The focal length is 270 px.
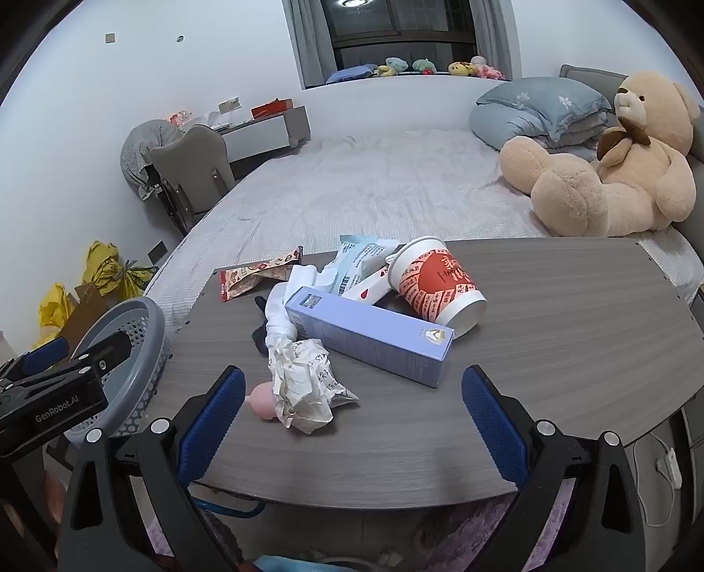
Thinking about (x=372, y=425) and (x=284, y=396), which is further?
(x=372, y=425)

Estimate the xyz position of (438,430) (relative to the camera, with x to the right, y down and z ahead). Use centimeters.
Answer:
(6.5, 10.0, 18.4)

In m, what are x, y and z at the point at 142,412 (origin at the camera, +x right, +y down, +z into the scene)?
(-0.246, 0.131, 0.223)

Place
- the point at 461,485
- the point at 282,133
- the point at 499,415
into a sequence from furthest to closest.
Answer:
1. the point at 282,133
2. the point at 461,485
3. the point at 499,415

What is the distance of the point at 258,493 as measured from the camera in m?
0.163

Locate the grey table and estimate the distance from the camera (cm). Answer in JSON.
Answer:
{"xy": [550, 352], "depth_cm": 20.5}

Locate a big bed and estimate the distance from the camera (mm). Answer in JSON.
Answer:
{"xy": [374, 185], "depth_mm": 795}

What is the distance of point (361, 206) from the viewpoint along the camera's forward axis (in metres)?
0.690

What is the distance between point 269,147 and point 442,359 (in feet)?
4.836

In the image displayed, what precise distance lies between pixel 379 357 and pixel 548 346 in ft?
0.553

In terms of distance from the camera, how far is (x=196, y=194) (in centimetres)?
120.1

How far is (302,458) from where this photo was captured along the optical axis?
18.4 centimetres

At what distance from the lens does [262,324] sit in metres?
0.289

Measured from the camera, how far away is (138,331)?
377 mm

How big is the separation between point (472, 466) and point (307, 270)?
0.256m

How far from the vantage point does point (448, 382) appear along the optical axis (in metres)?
0.212

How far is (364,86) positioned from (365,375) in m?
1.784

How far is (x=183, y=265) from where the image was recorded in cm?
64.4

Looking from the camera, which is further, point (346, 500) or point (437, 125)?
point (437, 125)
